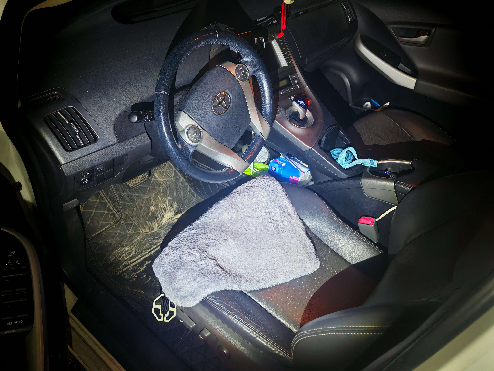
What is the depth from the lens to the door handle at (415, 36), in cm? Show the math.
Opposite edges: (399, 33), (428, 36)
Physical size across the line of sight ~ 12.0 cm
Apparent size = sqrt((428 - 399)**2 + (36 - 33)**2) = 29 px
Focal length ~ 370 px
Distance = focal length * physical size / apparent size = 370 * 12.0 / 29 = 153.1 cm
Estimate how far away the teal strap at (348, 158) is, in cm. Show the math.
Opposite edges: (330, 151), (377, 164)
Physical size across the line of sight ~ 14.5 cm
Apparent size = sqrt((377 - 330)**2 + (164 - 151)**2) = 49 px
Distance = focal length * physical size / apparent size = 370 * 14.5 / 49 = 109.5 cm
